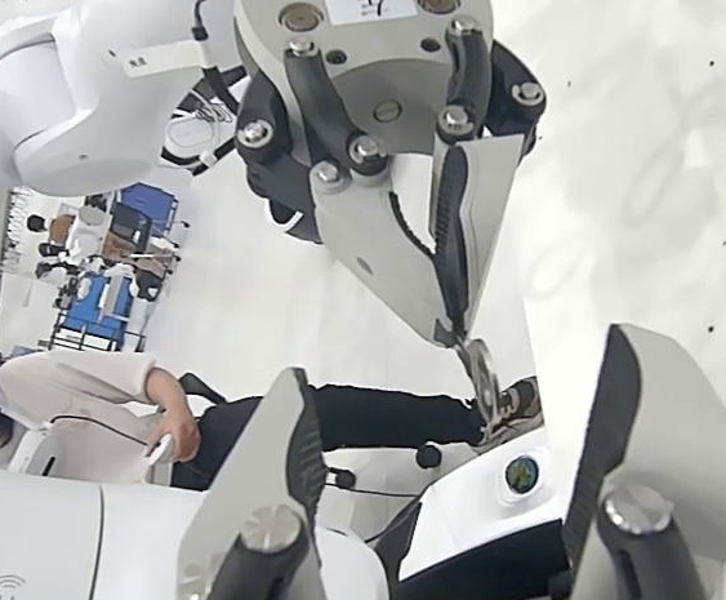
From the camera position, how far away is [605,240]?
0.29 metres

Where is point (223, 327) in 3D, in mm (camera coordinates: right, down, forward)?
(-714, 139, 3361)

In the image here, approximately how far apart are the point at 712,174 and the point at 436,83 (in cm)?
13.4

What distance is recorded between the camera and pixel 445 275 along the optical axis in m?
0.15

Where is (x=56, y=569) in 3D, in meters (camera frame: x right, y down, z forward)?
(-0.174, 0.152, 0.344)

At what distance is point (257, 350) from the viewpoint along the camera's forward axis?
9.623 feet

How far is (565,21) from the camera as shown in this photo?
377 mm

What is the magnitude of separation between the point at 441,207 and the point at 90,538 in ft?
1.07

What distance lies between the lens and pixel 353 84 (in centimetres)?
17.8

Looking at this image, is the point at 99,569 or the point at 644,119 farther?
the point at 99,569

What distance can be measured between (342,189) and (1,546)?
314 mm

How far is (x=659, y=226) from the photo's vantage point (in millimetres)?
257

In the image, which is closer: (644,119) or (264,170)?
(264,170)

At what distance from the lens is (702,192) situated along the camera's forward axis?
0.24 metres

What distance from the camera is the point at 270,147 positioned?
6.91 inches

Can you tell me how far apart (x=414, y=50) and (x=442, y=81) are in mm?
12

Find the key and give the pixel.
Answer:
(486,392)
